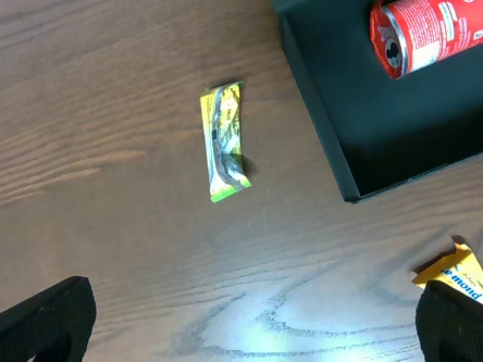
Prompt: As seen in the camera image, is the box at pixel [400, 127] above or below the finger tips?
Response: above

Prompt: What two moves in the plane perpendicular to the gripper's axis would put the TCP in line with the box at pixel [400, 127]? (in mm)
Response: 152 mm right, 46 mm down

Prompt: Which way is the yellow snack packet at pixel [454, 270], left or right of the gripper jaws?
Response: right

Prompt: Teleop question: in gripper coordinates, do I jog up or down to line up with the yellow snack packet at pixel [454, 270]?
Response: down

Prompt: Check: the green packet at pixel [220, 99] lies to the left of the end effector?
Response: yes

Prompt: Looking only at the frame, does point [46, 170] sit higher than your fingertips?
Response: yes

